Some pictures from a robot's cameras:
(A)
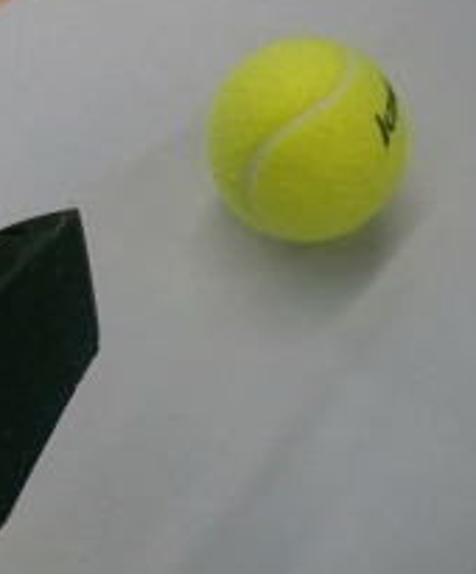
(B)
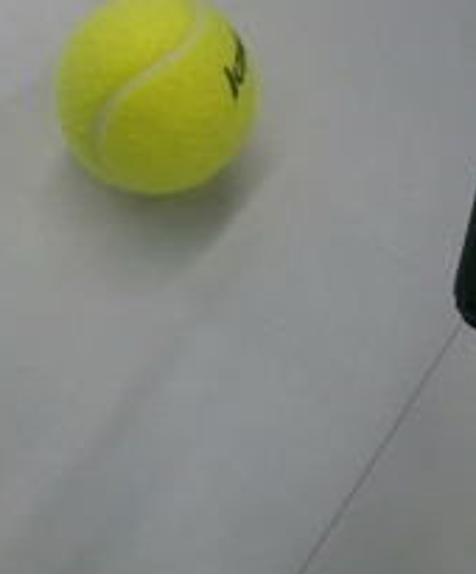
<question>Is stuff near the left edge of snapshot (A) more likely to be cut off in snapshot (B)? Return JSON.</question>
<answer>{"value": "yes"}</answer>
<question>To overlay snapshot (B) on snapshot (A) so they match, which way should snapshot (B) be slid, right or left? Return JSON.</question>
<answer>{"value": "right"}</answer>
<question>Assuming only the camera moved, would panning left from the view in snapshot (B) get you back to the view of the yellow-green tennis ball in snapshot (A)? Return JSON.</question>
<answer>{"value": "yes"}</answer>
